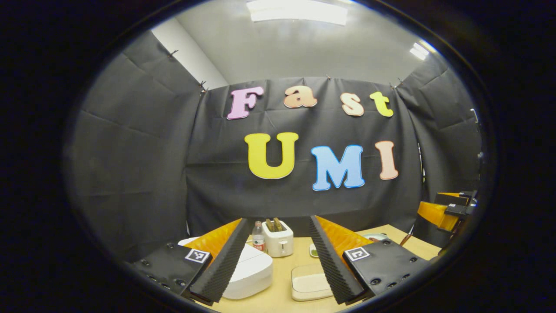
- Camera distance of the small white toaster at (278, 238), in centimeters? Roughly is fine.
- 46 cm
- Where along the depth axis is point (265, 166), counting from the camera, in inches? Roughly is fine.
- 30 in
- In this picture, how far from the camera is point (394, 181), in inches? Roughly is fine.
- 25 in
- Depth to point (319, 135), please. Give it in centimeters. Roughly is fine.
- 76 cm
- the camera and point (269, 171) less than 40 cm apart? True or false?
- false
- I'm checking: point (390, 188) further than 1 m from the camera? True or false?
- false
